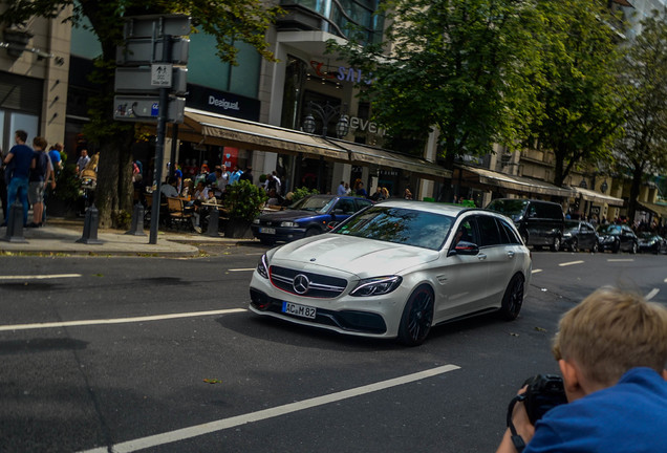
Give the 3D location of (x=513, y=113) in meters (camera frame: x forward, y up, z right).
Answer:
(28.55, 4.43, 7.06)

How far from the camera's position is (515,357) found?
8117 millimetres

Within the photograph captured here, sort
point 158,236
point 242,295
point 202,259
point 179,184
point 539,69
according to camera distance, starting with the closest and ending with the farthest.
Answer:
point 242,295 → point 202,259 → point 158,236 → point 179,184 → point 539,69

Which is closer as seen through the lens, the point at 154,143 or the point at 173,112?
the point at 173,112

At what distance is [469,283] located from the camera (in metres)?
8.94

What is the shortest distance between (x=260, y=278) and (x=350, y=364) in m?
1.74

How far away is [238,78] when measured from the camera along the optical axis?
28.5 metres

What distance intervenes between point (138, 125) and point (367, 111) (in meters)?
21.7

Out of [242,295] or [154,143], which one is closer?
[242,295]

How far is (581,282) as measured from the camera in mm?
17375

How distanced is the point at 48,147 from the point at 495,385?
18932 millimetres

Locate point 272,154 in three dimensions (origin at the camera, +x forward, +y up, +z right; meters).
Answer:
(29.78, 2.94, -2.51)

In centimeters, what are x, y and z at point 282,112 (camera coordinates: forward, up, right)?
(3089, 483, -216)

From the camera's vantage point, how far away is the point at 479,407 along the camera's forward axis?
591 cm

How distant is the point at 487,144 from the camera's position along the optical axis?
2867cm

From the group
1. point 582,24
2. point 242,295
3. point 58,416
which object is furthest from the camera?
point 582,24

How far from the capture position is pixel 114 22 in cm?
1540

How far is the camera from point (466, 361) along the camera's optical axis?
758cm

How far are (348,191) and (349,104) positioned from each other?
9.37 m

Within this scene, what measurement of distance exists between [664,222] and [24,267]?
7962 centimetres

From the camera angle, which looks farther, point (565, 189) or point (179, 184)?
point (565, 189)

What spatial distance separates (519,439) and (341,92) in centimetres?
3466

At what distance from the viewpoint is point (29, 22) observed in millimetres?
21469
